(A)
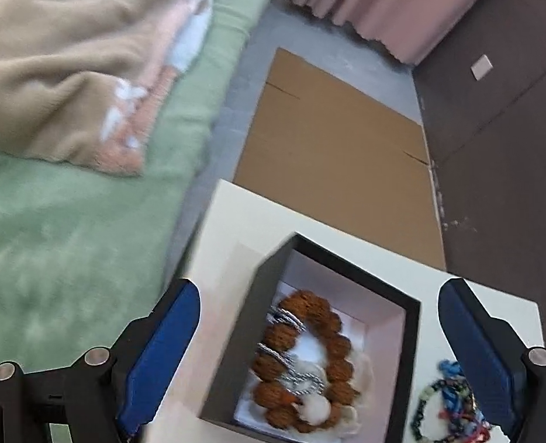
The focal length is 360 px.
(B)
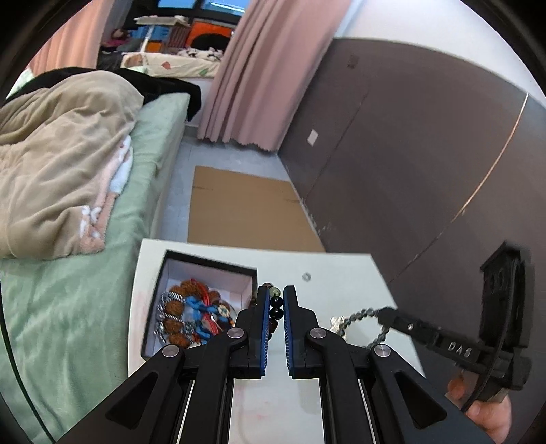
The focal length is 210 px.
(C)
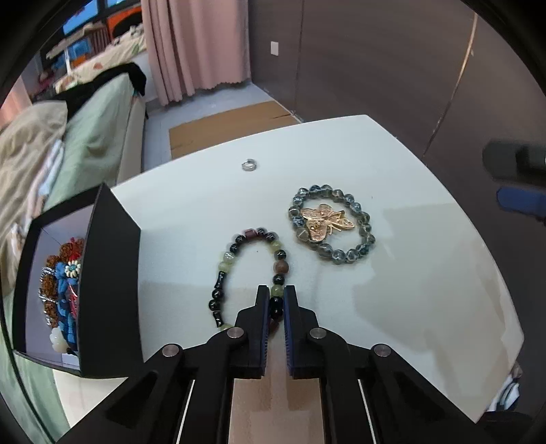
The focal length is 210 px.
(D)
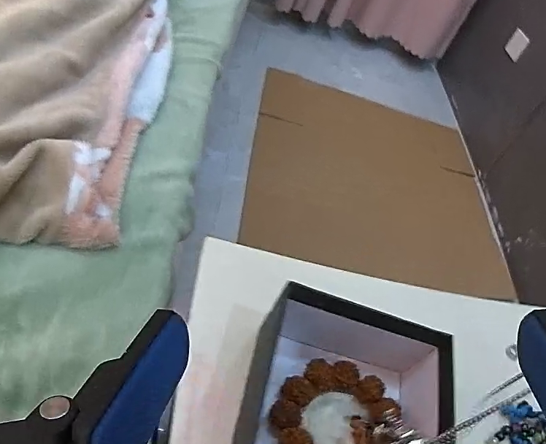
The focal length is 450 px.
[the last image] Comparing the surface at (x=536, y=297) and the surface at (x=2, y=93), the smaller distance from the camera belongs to the surface at (x=2, y=93).
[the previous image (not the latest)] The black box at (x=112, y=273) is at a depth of 9.9cm.
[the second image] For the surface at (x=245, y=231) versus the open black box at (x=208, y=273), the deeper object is the surface at (x=245, y=231).
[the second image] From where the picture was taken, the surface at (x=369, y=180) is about 85.0cm away.
